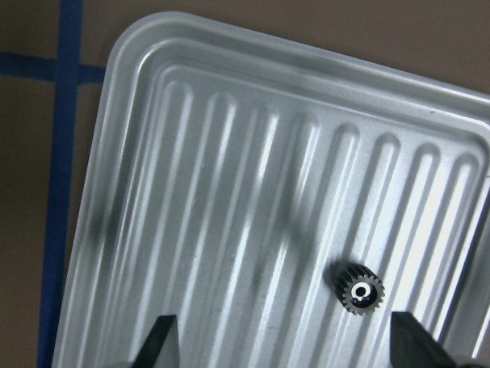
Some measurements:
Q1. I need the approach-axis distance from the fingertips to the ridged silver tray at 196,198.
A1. 0.9 inches

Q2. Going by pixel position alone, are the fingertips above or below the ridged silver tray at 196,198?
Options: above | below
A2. below

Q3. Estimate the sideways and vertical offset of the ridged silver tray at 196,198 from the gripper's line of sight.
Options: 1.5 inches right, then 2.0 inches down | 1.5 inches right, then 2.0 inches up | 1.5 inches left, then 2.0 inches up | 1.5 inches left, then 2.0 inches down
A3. 1.5 inches left, then 2.0 inches up

